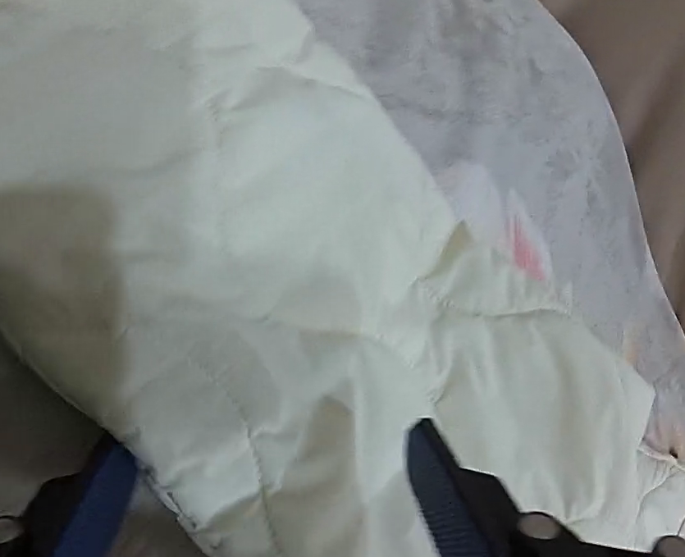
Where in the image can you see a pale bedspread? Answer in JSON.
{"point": [477, 34]}
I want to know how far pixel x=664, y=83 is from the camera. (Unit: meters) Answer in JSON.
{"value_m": 0.348}
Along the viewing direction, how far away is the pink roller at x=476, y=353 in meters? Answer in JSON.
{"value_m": null}
